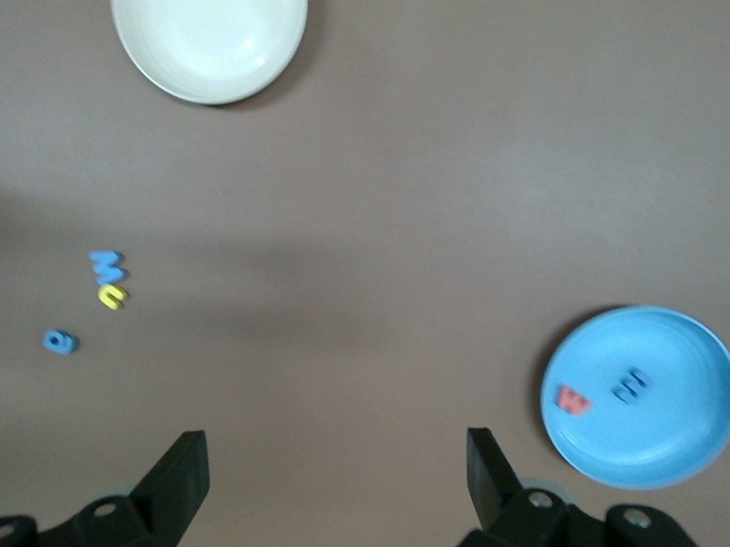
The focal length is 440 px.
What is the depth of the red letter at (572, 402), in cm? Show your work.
Actual size ~ 3.5 cm
Opposite edges: (559, 393), (585, 411)
Size in the image = sqrt((585 - 559)**2 + (411 - 393)**2) = 32 px
Distance from the camera = focal length * actual size / size in the image = 440 * 3.5 / 32 = 48.1 cm
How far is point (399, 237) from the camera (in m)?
0.477
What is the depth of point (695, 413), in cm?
46.8
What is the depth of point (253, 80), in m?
0.451
